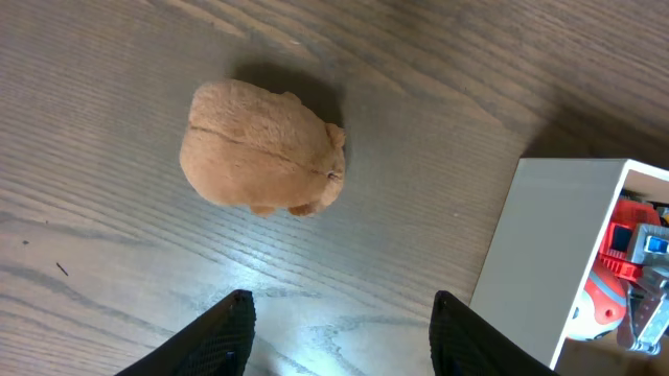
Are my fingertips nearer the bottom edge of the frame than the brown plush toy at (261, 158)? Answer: yes
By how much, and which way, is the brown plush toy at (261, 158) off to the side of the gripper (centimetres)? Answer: 4.1cm left
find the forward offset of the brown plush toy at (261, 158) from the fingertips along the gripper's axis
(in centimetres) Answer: 10.5cm
